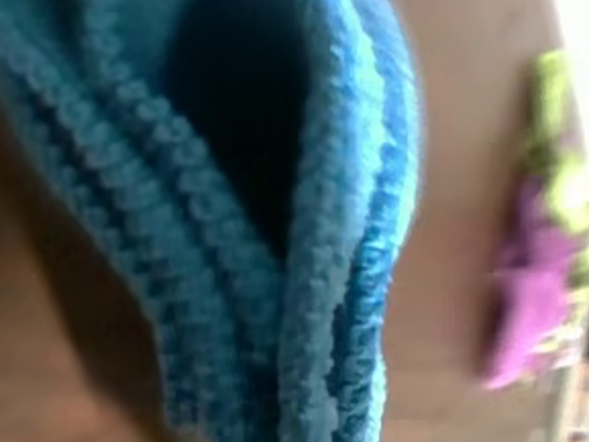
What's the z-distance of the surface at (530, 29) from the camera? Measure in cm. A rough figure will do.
around 47 cm
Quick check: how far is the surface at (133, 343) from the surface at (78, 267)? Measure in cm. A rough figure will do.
around 3 cm
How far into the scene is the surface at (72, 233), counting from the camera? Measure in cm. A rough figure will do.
around 13 cm
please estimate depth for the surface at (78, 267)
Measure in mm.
around 137 mm
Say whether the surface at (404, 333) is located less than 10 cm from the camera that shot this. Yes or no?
no
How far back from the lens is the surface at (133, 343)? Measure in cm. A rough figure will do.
around 15 cm
